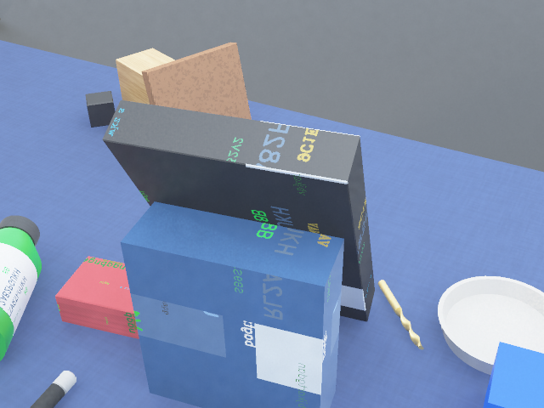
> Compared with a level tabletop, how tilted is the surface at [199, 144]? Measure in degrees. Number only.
28
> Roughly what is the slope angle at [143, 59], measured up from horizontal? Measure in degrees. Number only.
0
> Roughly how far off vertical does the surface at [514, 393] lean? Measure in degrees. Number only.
90
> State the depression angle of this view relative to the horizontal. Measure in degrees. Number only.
36
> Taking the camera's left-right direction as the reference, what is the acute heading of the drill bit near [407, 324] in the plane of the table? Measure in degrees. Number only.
75
